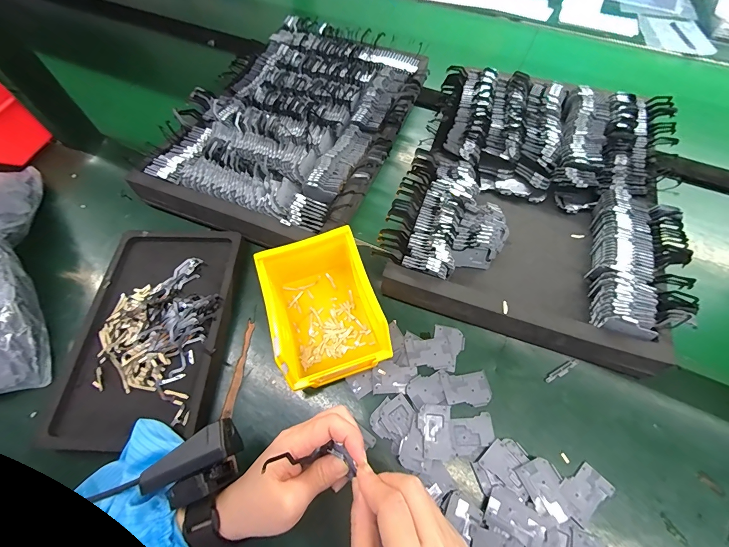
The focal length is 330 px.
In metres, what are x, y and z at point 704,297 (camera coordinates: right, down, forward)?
(0.393, 0.028, 0.382)

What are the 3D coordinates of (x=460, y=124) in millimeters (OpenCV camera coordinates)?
(135, -209, 464)

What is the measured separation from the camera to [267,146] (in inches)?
17.95

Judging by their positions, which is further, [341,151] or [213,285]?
[341,151]

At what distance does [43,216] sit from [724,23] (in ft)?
3.837

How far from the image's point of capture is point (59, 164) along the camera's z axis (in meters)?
0.529

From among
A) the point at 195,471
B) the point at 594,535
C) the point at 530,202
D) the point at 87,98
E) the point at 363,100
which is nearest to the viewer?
the point at 195,471

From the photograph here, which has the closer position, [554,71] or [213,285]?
[213,285]

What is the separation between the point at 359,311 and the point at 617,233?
0.993 feet

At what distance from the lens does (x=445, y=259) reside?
34.8 centimetres

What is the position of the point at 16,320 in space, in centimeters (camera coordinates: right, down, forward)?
(-38.2, 5.2, 36.2)

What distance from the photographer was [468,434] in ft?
1.060

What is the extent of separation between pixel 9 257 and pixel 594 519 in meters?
0.661

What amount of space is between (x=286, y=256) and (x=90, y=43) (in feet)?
3.241

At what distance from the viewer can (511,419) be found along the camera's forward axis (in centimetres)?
32.8

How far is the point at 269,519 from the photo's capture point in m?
0.225

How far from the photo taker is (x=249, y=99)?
500 mm

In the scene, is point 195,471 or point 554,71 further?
point 554,71

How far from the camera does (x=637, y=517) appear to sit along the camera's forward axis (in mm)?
287

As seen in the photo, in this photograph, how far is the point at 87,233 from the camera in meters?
0.456

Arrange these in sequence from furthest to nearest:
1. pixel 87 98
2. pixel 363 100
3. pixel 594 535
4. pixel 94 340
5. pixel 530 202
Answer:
pixel 87 98 > pixel 363 100 > pixel 530 202 > pixel 94 340 > pixel 594 535

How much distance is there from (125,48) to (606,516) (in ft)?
4.277

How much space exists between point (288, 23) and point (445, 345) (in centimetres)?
61.6
